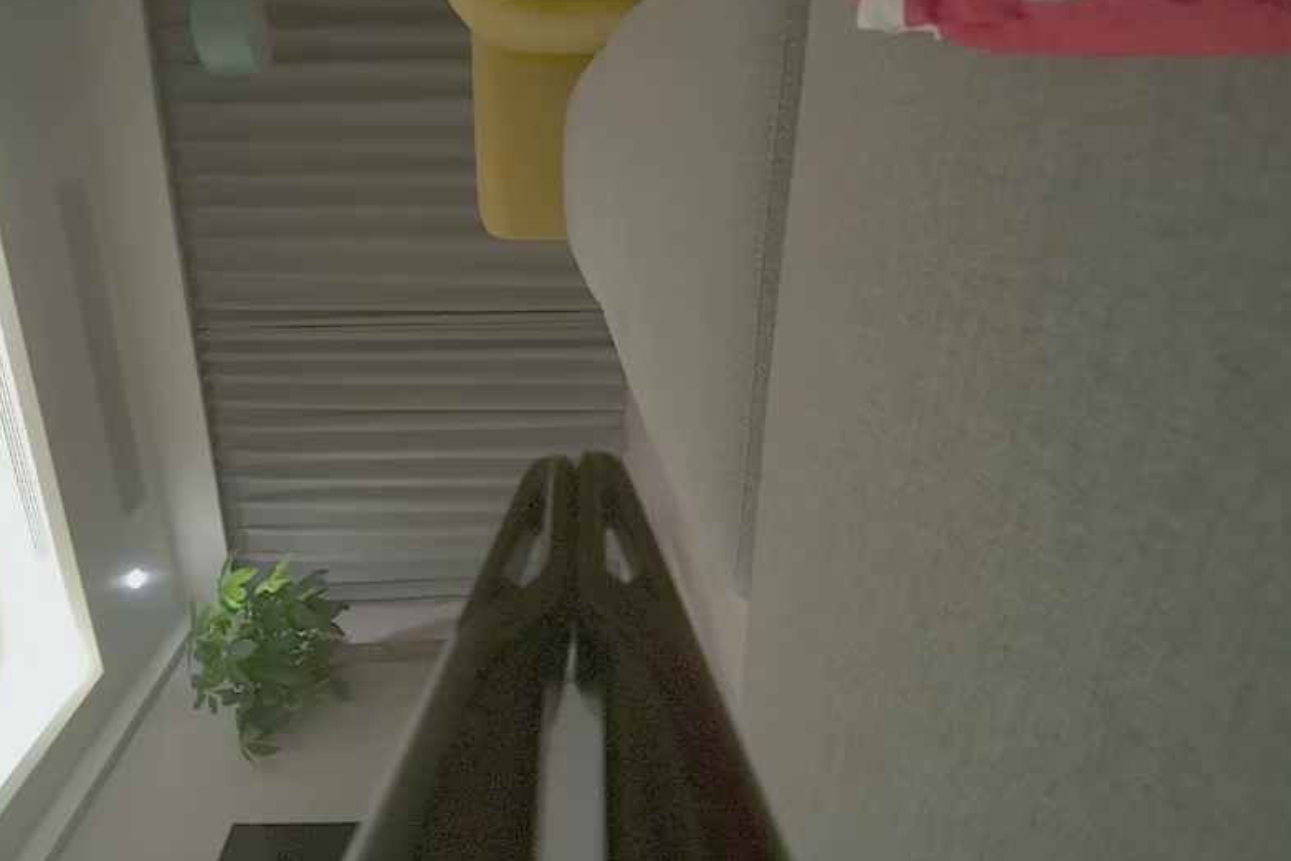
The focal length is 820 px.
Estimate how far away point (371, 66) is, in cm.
340.9
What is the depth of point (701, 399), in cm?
66.8
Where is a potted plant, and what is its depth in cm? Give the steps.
Location: (270, 633)
Edges: (267, 574), (267, 754)
Size in pixels = 754 - 574 = 180 px
Real size ≈ 74.7 cm
Depth = focal length * real size / size in pixels = 820 * 74.7 / 180 = 340.3 cm
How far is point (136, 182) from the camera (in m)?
3.510
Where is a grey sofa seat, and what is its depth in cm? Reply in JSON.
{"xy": [1187, 666], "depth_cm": 14.4}
